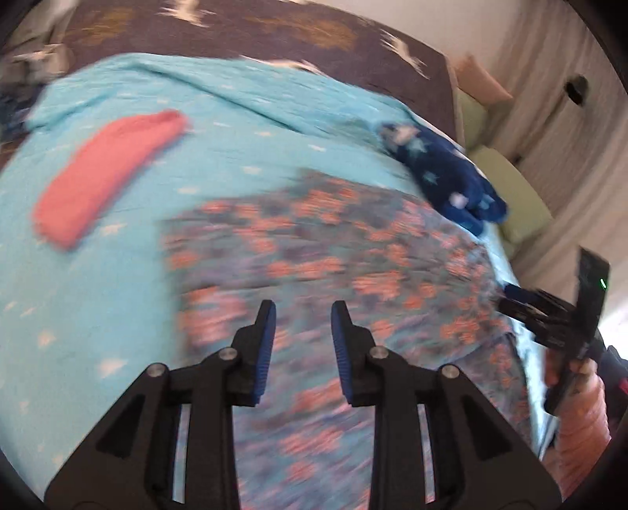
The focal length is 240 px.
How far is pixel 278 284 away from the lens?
202 mm

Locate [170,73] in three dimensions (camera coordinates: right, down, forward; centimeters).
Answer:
(-38.7, -50.3, 47.7)

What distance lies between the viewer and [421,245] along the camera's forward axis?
29.7 centimetres

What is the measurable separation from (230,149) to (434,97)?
100.7cm

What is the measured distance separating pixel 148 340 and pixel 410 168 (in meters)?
0.512

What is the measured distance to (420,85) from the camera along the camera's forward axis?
0.795m

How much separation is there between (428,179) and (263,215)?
31.5 centimetres

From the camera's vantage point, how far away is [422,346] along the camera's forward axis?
0.659 ft

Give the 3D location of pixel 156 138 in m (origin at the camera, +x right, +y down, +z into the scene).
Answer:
(-0.213, -0.158, 0.274)

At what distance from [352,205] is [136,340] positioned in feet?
0.883

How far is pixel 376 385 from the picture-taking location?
0.066 m

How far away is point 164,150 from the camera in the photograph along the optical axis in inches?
11.26

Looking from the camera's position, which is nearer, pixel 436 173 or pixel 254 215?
pixel 254 215

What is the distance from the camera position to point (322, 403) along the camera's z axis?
0.487ft

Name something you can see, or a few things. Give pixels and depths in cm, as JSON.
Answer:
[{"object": "folded pink garment", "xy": [106, 196], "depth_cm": 21.0}]

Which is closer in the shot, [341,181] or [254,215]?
[254,215]

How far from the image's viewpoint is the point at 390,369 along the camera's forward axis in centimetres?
6.6

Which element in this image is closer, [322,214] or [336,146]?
[322,214]
